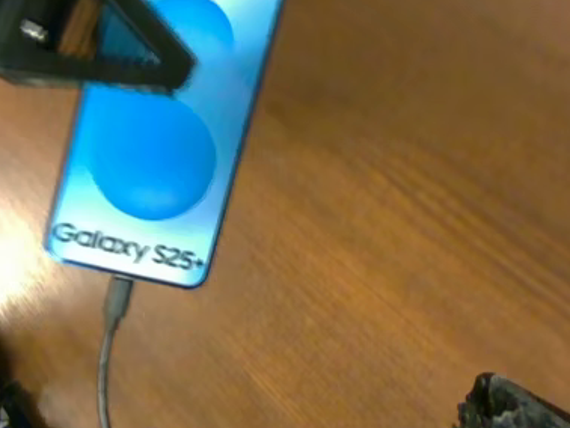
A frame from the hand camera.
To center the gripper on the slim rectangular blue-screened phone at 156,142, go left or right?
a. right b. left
b. left
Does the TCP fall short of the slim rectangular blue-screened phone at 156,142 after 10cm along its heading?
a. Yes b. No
a. Yes
